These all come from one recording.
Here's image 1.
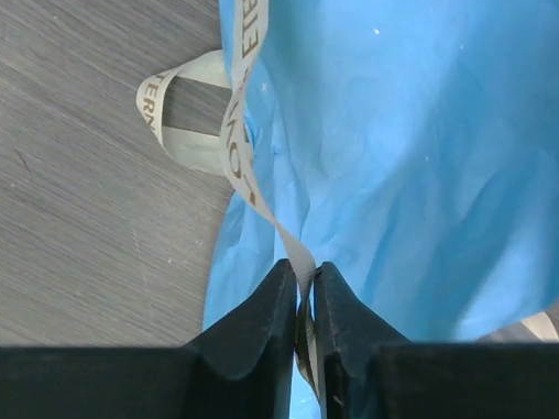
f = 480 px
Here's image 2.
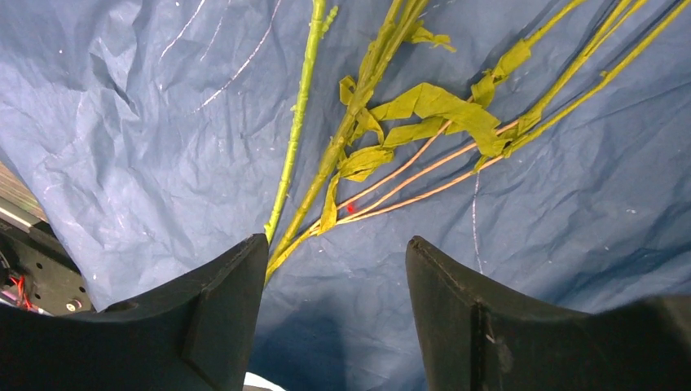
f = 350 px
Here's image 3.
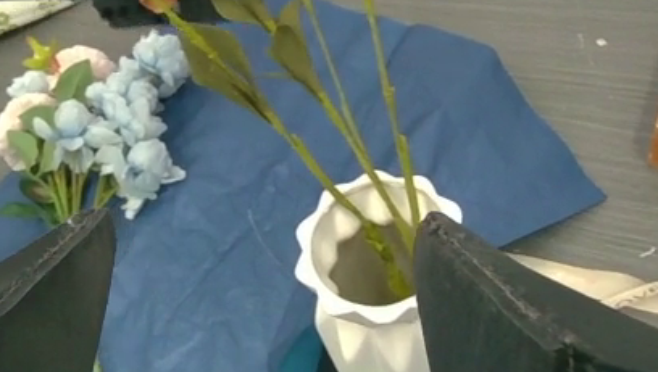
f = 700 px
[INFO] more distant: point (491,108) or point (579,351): point (491,108)
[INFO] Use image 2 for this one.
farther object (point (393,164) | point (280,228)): point (280,228)
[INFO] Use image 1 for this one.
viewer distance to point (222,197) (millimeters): 314
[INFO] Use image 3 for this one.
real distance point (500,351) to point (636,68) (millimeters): 575
